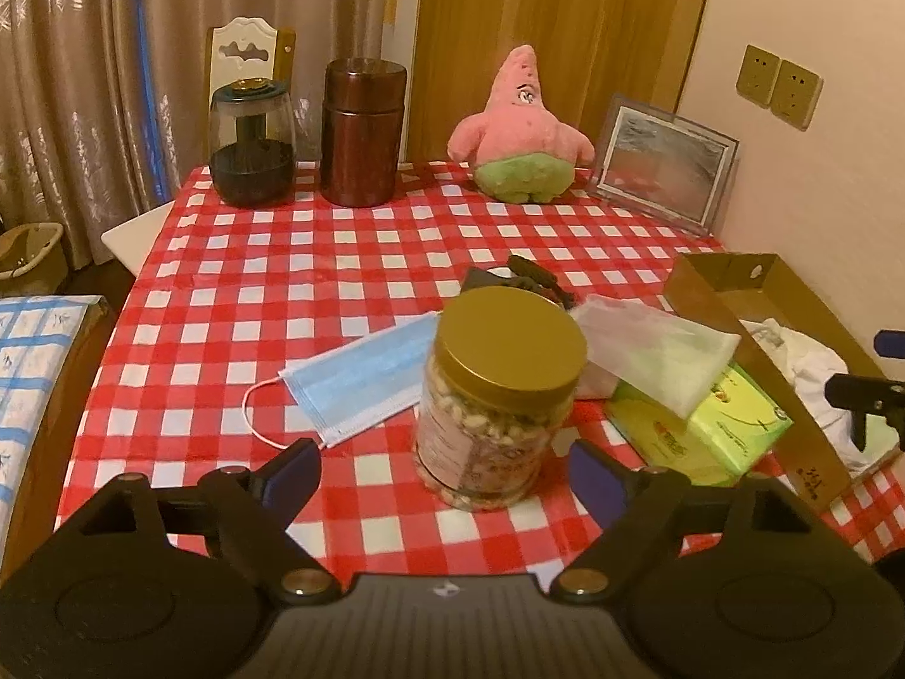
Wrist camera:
For a robot that picked up the gold-lidded jar, which way would it carry it to reach the green tissue pack, left or right in the frame? Right
Look at the blue face mask: is the cardboard box at pixel (730,288) to its left or its right in the photo? Right
State whether the brown canister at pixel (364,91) lies to the right or left of the green tissue pack as seen in the image. Left
